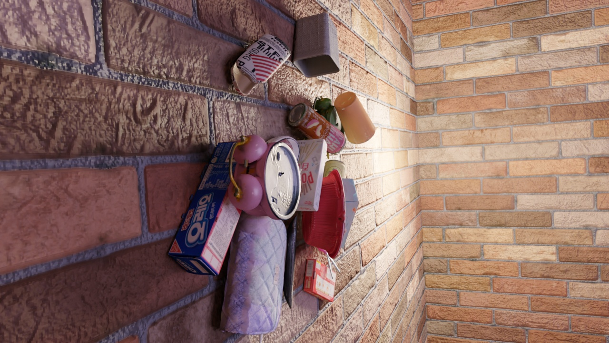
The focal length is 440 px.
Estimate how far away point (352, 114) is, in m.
1.05
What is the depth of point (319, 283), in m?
1.05
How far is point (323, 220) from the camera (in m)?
0.91
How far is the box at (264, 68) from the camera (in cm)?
78.3
